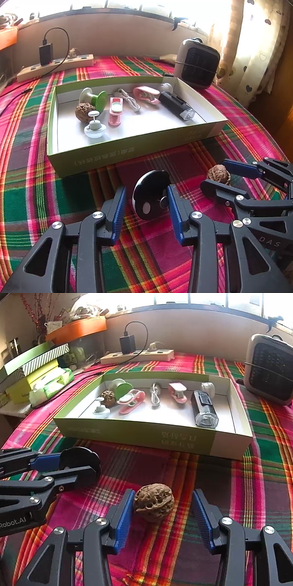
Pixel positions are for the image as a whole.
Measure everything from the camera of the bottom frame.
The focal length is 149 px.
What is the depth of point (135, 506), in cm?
10.5
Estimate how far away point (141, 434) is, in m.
0.149
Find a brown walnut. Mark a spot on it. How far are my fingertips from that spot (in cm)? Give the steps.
Where the fingertips would meet: pixel (163, 496), depth ≈ 12.9 cm
Brown walnut: pixel (154, 505), depth ≈ 10.2 cm
Forward = object depth − fingertip depth = 10.2 − 12.9 = -2.7 cm
Right of the fingertips ≈ -0.7 cm
Down from the fingertips ≈ -0.1 cm
Distance = √(forward² + right² + down²) = √((-2.7)² + (-0.7)² + (-0.1)²) = 2.8 cm
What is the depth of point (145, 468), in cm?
14.9
